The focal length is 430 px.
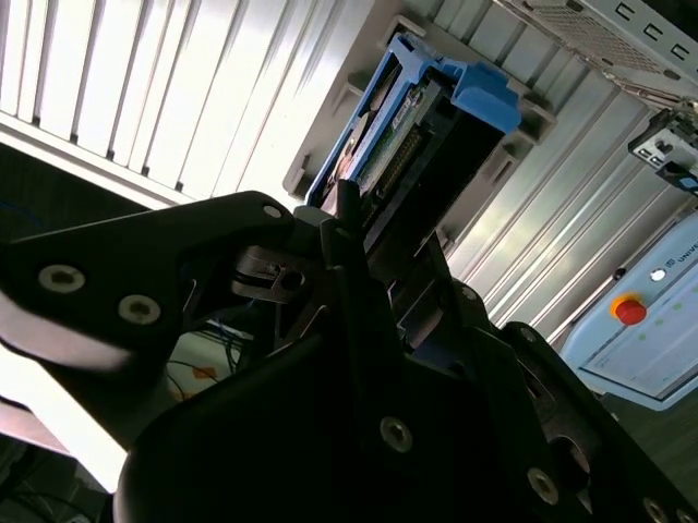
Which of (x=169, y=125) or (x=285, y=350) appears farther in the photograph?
(x=169, y=125)

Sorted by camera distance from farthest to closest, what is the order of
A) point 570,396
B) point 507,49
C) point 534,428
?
point 507,49 → point 570,396 → point 534,428

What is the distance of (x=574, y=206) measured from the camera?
48.9cm

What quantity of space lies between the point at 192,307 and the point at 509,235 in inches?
18.62

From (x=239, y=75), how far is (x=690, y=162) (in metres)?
0.399

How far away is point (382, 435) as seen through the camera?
67 millimetres

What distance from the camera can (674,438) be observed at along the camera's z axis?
77.64 inches

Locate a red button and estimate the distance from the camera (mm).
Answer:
(632, 313), 490 mm

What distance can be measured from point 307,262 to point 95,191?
1501 millimetres

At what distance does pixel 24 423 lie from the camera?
0.081m

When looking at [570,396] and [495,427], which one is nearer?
[495,427]

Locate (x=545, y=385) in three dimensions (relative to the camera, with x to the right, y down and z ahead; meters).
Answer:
(0.050, 0.032, 0.109)

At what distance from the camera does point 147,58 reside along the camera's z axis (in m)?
0.422

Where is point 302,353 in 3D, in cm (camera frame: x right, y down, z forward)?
(-0.9, 1.8, 8.3)

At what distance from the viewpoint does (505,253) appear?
20.56 inches

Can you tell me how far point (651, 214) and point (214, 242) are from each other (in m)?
0.551

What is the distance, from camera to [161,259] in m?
0.082

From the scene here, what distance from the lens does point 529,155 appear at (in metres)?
0.460
